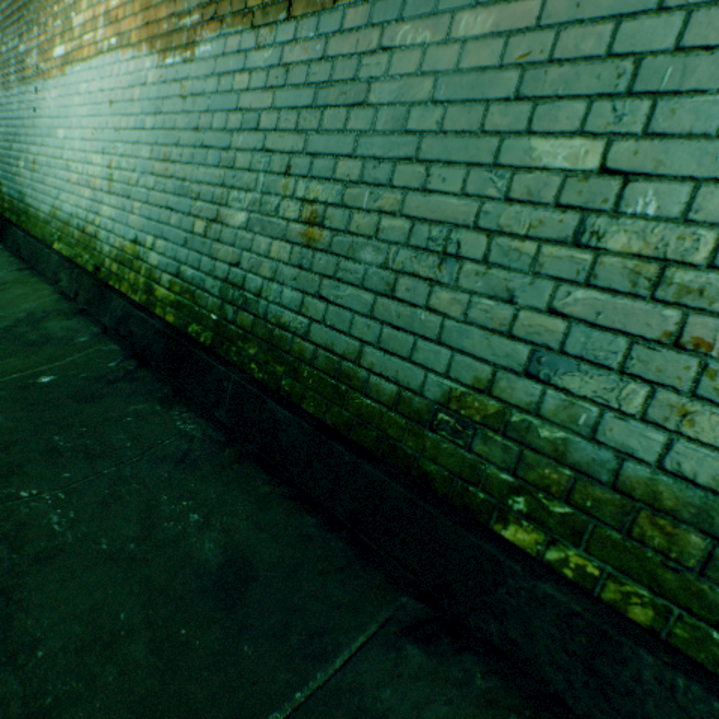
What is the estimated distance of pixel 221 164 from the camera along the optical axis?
2.58 metres

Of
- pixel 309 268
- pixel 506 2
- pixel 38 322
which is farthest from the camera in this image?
pixel 38 322

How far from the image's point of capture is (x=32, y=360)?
2881 mm

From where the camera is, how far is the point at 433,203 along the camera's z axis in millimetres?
1633

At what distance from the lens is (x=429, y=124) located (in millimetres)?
1663

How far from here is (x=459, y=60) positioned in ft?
5.22

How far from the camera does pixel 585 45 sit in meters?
1.33

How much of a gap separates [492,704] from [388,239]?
1.42 m

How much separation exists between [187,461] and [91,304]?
2.24 meters

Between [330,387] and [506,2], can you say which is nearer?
[506,2]

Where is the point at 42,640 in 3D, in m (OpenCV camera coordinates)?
(-0.85, 0.76, 1.24)

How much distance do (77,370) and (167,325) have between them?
572mm

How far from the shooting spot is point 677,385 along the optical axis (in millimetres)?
1135

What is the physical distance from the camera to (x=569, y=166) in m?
1.34

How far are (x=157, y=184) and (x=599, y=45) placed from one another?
8.76 ft

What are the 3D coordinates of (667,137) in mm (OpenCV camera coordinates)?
(723, -519, 1185)

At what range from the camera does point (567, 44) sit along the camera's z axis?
4.45ft

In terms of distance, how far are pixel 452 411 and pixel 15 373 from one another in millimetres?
2572

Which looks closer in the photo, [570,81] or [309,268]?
[570,81]

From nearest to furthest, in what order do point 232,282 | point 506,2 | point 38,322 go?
point 506,2
point 232,282
point 38,322

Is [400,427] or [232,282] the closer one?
[400,427]

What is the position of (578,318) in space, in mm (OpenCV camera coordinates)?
(575, -106, 1295)

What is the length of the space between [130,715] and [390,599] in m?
0.71
